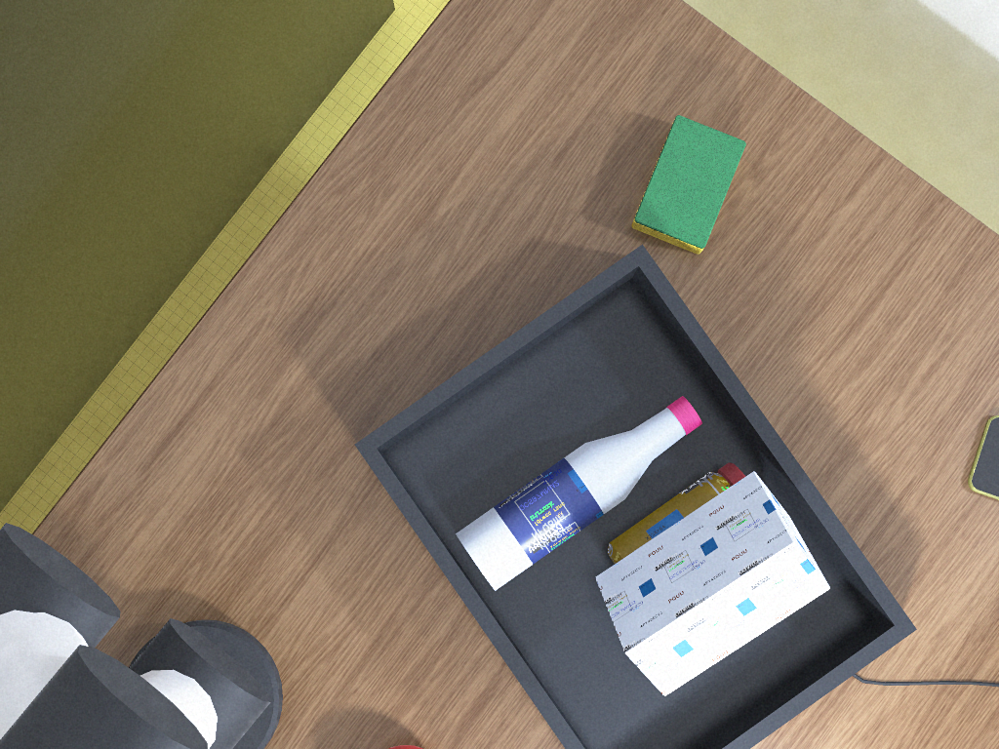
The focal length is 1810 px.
1. Width across the box at <709, 584>, please.
Looks like 0.11 m.
2. Determine the physical width of the sponge at <689, 184>.
About 0.07 m, judging by the image.
3. From end to end, how long is the sponge at <689, 184>?
Somewhere around 0.11 m.
4. how wide would u say the bottle is
That'd be about 0.06 m.
5. In person, which is bigger, the bottle or the box at <709, 584>?
The bottle, by longest dimension.
